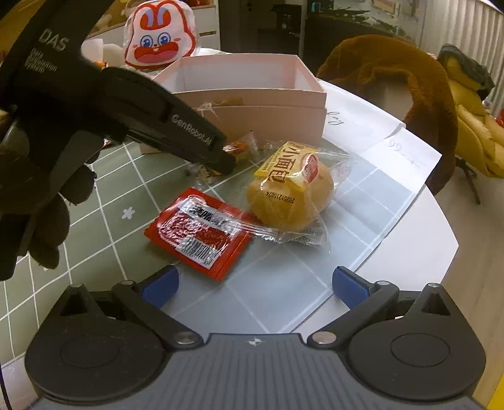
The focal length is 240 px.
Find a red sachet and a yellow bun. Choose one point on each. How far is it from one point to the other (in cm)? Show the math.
Red sachet: pixel (203, 237), depth ~ 16.7 cm
Yellow bun: pixel (282, 207), depth ~ 15.5 cm
Gap in the image plane ~ 5.9 cm
Depth gap = 16.7 - 15.5 = 1.2 cm
Straight-line distance = sqrt(gap in the image plane**2 + depth gap**2) = sqrt(5.9**2 + 1.2**2) = 6.0 cm
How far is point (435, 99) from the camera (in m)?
0.404
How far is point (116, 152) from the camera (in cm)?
25.3
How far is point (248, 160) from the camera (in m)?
0.230
